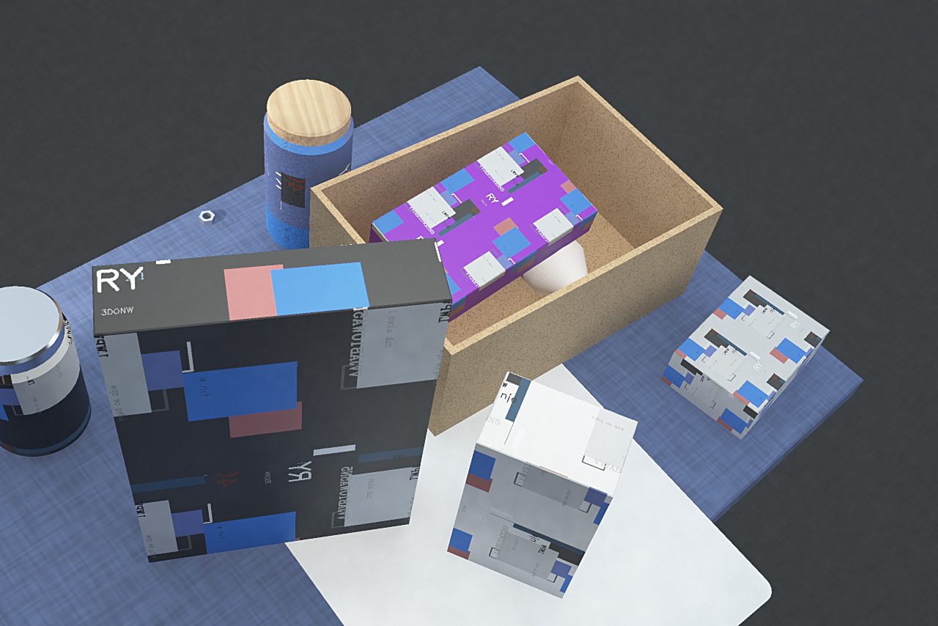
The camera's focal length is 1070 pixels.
Q: is the box @ 272,389 behind the jar @ 303,153 depth-wise
[A] No
[B] Yes
A: [A] No
Q: how far apart the jar @ 303,153 and the box @ 272,389
[A] 0.30 m
[B] 0.14 m
[C] 0.07 m
A: [A] 0.30 m
Q: How far are the spot at 622,251 and the spot at 706,370 from each other?
[A] 0.33 m
[B] 0.18 m
[C] 0.05 m
[D] 0.10 m
A: [B] 0.18 m
Q: Along the viewing direction, how far away is the spot at 385,57?
[A] 6.41 m
[B] 2.16 m
[C] 3.72 m
A: [B] 2.16 m
Q: What distance separates the spot at 706,370 from the camera?
[A] 0.93 m
[B] 0.52 m
[C] 1.65 m
A: [A] 0.93 m
Q: Which is the far one, the spot at 289,175 or the spot at 635,56?
[A] the spot at 635,56
[B] the spot at 289,175
A: [A] the spot at 635,56
Q: Could you check which is nearer to the camera, the spot at 364,210 or the spot at 414,459?
[A] the spot at 414,459
[B] the spot at 364,210
A: [A] the spot at 414,459
